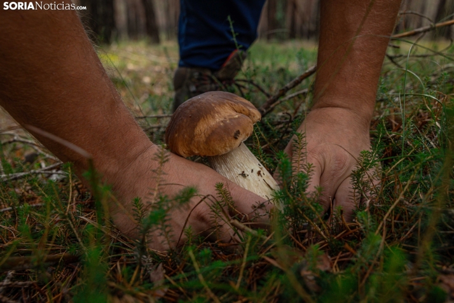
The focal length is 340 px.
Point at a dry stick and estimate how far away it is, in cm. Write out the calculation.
Position in the image: (285, 90)
Endpoints: (259, 111), (316, 65)
Span in the image = sqrt((316 - 259)**2 + (111 - 65)**2) = 73 px
Physical span ~ 9.1 cm
Distance from the camera = focal length * physical span / span in the image = 340 * 9.1 / 73 = 42.4 cm
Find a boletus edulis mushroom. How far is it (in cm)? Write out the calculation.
Position in the image: (221, 139)
Endpoints: (184, 102), (280, 205)
Span in the image = sqrt((280 - 184)**2 + (205 - 102)**2) = 141 px
Physical span ~ 11.8 cm
Distance from the camera = focal length * physical span / span in the image = 340 * 11.8 / 141 = 28.5 cm
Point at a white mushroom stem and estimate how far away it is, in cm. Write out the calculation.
Position in the image: (246, 172)
Endpoints: (208, 156), (281, 205)
Span in the image = sqrt((281 - 208)**2 + (205 - 156)**2) = 88 px
Physical span ~ 7.9 cm
Distance from the camera = focal length * physical span / span in the image = 340 * 7.9 / 88 = 30.5 cm
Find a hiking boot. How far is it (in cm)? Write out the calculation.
Position in the image: (205, 78)
Endpoints: (175, 92), (247, 55)
Span in the image = sqrt((247 - 175)**2 + (92 - 55)**2) = 81 px
Physical span ~ 13.6 cm
Distance from the camera = focal length * physical span / span in the image = 340 * 13.6 / 81 = 57.1 cm
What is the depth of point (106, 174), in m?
0.278
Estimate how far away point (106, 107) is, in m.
0.273
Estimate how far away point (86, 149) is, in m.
0.268
